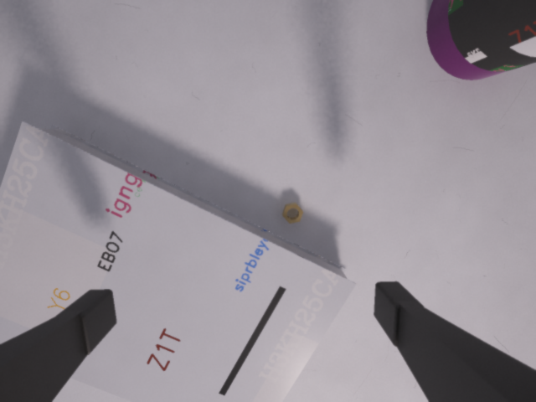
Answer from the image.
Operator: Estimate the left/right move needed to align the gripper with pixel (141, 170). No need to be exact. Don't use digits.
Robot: Left six centimetres.
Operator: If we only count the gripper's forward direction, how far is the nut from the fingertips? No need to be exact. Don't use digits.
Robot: Four centimetres.
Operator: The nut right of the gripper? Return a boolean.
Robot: True
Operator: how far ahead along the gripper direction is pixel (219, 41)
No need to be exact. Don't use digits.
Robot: Four centimetres.
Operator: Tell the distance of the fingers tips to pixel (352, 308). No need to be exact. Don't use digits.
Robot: Eight centimetres.
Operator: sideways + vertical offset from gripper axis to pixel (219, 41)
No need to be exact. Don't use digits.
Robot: Left one centimetre and up eleven centimetres.
